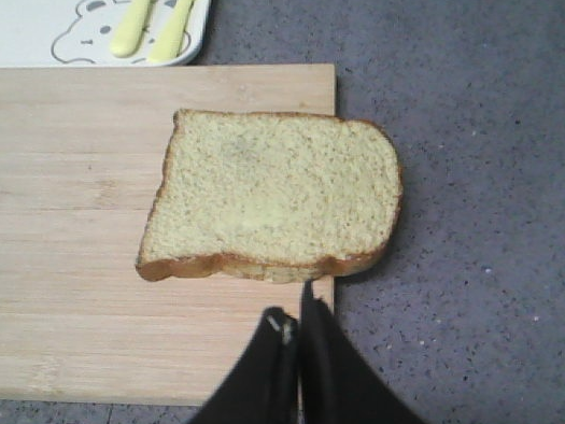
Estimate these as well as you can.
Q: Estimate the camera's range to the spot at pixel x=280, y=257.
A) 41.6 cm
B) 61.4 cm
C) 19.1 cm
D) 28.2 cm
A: D
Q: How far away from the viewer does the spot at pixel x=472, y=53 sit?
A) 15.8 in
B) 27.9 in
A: A
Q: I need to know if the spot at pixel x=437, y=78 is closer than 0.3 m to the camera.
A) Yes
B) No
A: B
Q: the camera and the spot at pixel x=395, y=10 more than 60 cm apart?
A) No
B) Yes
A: A
